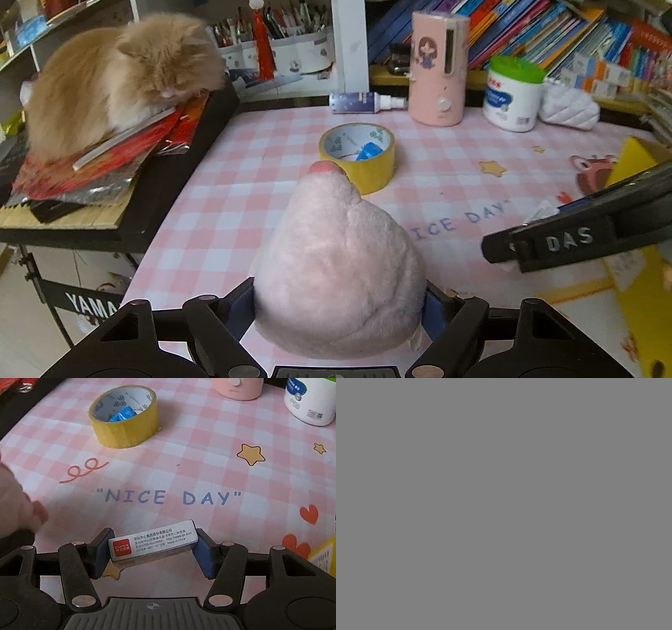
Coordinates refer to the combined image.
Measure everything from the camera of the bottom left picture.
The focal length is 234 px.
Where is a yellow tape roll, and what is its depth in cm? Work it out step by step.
Location: (124, 415)
Opposite edges: (91, 420), (157, 413)
Size in the image = sqrt((157 - 91)^2 + (420 - 413)^2) = 66 px
Actual size: about 8.3 cm
Depth = focal length * actual size / size in the image = 234 * 8.3 / 66 = 29.4 cm
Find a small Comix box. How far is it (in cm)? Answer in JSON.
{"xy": [154, 542], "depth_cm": 12.2}
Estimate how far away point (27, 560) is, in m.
0.07
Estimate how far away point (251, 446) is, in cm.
27.0
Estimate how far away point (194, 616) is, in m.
0.05
